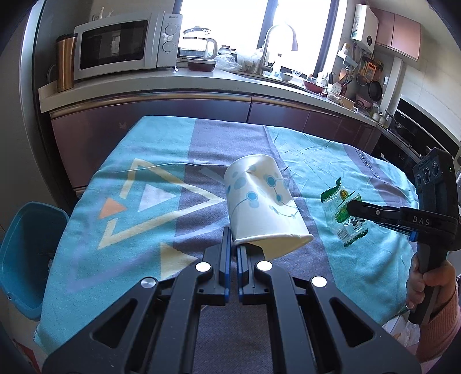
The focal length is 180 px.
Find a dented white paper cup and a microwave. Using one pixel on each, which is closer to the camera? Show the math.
Dented white paper cup: pixel (264, 216), depth ≈ 11.0 cm
Microwave: pixel (138, 47), depth ≈ 43.0 cm
Comparison: 11.0 < 43.0
Answer: dented white paper cup
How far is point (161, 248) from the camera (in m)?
0.148
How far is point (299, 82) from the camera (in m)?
1.114
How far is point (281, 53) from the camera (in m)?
1.009
